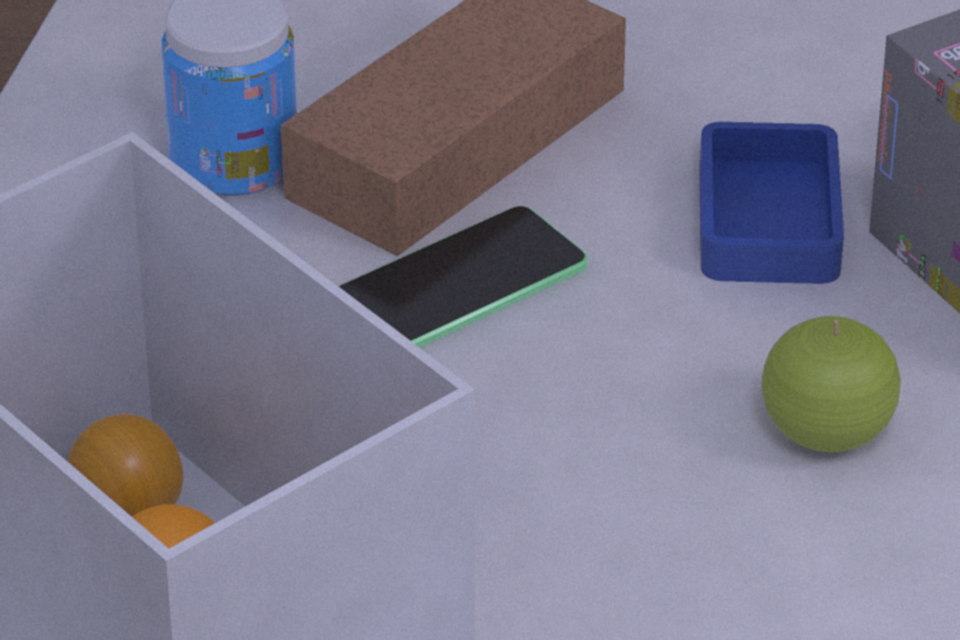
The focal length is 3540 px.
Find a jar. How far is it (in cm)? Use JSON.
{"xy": [228, 91], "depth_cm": 227.4}
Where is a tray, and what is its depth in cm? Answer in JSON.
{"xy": [770, 203], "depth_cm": 232.3}
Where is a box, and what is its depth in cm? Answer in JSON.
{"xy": [450, 114], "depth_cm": 230.1}
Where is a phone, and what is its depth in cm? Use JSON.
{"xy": [468, 275], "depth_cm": 225.6}
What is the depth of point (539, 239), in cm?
228.5
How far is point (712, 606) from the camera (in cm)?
203.1
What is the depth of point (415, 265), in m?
2.264
